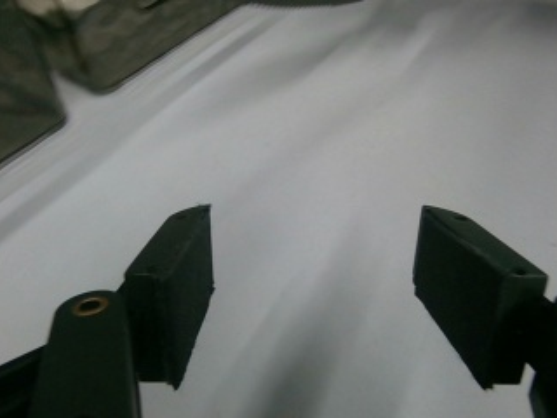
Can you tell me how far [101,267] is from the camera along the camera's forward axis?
146mm

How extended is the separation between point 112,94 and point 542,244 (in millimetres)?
228

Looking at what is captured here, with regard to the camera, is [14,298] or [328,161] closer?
[14,298]

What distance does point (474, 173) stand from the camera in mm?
195

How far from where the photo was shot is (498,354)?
0.227 ft

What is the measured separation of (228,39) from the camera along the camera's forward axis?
0.248 metres

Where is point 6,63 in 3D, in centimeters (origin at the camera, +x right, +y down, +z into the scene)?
(-10.8, -5.7, 14.9)

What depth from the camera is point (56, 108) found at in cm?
17.9

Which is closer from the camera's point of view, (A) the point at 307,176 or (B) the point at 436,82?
(A) the point at 307,176

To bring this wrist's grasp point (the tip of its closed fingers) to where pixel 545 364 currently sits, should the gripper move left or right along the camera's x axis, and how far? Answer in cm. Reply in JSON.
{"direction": "right", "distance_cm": 3.5}

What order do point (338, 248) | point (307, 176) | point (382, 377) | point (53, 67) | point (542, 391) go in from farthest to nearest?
1. point (53, 67)
2. point (307, 176)
3. point (338, 248)
4. point (382, 377)
5. point (542, 391)

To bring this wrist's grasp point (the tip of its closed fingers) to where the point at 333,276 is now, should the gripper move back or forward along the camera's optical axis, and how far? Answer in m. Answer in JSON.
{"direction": "forward", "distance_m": 0.039}

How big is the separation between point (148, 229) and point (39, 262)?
4.2 centimetres

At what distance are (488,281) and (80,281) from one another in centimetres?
13.5

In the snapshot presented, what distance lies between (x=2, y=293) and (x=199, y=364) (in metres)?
0.077

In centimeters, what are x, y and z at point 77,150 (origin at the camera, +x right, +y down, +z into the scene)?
(-9.6, -2.8, 18.0)

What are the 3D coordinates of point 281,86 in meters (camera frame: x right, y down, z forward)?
(0.002, -0.073, 0.223)

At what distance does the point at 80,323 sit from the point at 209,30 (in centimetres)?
23.6

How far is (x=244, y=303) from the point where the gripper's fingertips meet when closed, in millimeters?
46

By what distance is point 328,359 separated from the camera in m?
0.133

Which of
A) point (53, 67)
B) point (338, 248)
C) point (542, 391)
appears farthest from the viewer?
point (53, 67)

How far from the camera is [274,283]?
14.8 cm

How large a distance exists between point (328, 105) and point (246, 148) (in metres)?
0.060

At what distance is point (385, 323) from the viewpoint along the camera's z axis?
0.467 ft

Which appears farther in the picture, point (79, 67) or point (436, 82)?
point (436, 82)

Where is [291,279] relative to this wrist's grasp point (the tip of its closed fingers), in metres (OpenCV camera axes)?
(-0.005, 0.020, 0.036)

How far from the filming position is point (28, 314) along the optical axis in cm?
13.3
